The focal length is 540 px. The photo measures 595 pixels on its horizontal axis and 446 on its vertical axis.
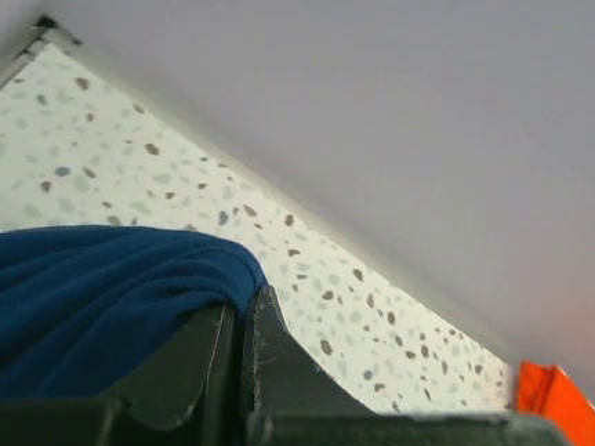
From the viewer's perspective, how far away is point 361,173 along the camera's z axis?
0.696 m

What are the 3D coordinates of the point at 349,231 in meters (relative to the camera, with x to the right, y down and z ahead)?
(0.075, 0.011, 0.782)

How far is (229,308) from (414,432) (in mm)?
90

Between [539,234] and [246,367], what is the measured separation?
67.6 cm

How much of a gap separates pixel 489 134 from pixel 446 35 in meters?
0.130

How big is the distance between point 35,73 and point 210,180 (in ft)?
0.800

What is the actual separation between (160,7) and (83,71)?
5.34 inches

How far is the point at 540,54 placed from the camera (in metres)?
0.513

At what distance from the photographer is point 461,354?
0.827 m

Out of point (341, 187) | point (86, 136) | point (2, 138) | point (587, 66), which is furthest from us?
point (341, 187)

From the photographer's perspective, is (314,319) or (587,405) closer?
(314,319)

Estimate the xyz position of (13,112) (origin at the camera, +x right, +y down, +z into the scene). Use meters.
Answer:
(-0.316, -0.123, 0.577)

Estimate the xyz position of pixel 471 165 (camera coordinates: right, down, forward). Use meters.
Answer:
(0.203, -0.068, 0.637)

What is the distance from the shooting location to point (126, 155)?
0.638 meters

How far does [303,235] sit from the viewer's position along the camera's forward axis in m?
0.744

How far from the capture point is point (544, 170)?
0.613m

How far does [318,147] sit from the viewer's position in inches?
26.87

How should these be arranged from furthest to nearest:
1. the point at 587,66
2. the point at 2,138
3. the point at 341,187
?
1. the point at 341,187
2. the point at 2,138
3. the point at 587,66

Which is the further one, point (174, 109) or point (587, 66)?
point (174, 109)

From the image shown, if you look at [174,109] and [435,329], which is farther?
[435,329]

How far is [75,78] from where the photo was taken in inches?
25.17

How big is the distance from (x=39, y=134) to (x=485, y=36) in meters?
0.481

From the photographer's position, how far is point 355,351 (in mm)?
716
